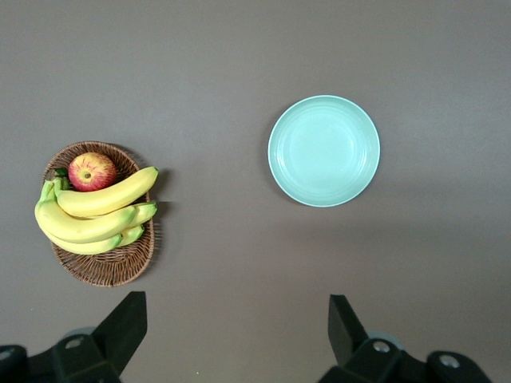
Locate the brown wicker basket @ (116, 267) first; is the pale mint-green plate @ (323, 147) on its left or right side in the image? Right
If the robot picked up the pale mint-green plate @ (323, 147), which way would it have to carry it in the image to reach the brown wicker basket @ (116, 267), down or up? Down
Is the measured width of the pale mint-green plate @ (323, 147) below 10 cm? Return a boolean. False
